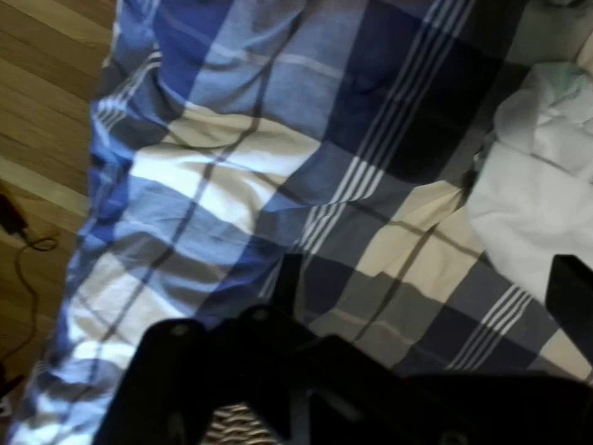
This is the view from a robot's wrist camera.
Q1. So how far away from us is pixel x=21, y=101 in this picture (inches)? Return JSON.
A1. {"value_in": 48.9}

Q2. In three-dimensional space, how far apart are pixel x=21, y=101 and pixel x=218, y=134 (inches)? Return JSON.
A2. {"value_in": 39.0}

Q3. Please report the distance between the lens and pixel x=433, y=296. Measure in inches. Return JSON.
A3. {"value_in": 22.9}

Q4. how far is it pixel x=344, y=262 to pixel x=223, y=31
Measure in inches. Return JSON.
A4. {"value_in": 11.7}

